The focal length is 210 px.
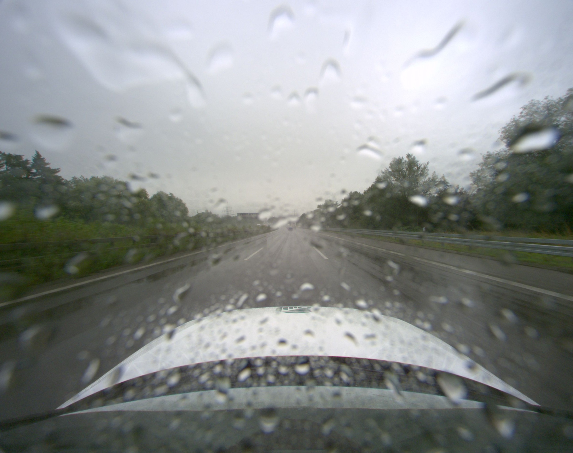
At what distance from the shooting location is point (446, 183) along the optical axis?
32602 mm

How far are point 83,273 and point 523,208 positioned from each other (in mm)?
28664

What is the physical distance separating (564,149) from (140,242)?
91.1 ft

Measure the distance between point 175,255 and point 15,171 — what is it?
184 feet

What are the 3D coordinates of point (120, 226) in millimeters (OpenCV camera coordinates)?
(-9352, 57, 11814)

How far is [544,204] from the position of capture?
58.0ft

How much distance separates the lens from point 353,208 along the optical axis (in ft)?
237

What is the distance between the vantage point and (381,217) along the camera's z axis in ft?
127

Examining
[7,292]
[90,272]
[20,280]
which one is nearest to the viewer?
[7,292]

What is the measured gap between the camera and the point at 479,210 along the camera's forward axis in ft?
68.4

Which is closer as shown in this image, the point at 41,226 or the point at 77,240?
the point at 41,226

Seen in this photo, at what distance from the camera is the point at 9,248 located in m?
5.83

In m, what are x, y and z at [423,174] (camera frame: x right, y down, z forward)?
(21.68, -8.13, 34.86)

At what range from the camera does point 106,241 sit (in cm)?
886

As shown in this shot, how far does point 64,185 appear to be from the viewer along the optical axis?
45.1m

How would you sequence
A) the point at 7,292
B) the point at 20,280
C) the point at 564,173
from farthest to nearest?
the point at 564,173
the point at 20,280
the point at 7,292

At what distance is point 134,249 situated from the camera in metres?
9.95

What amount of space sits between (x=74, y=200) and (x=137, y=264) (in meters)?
59.2

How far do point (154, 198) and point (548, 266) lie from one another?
77.7 metres

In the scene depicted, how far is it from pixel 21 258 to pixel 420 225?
37.8 meters

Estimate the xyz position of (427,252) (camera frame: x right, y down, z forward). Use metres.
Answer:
(7.36, 1.44, 11.53)

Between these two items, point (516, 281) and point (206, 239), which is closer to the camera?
point (516, 281)
